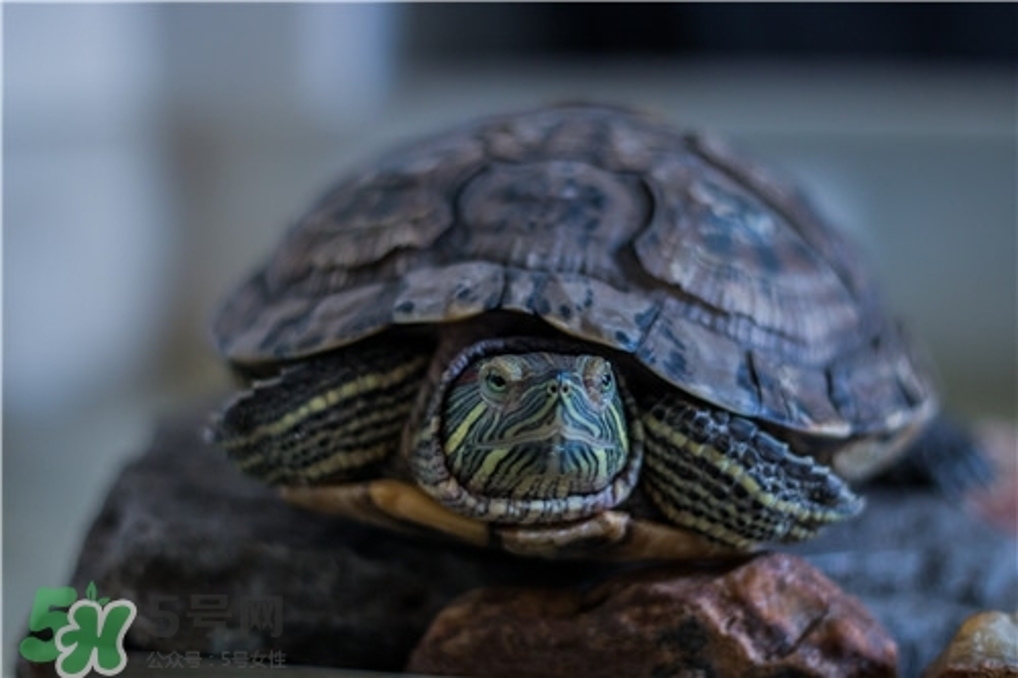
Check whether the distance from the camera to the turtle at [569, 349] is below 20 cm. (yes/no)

No

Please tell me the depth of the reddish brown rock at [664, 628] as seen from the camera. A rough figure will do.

32 cm

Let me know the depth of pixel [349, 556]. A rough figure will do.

36 cm

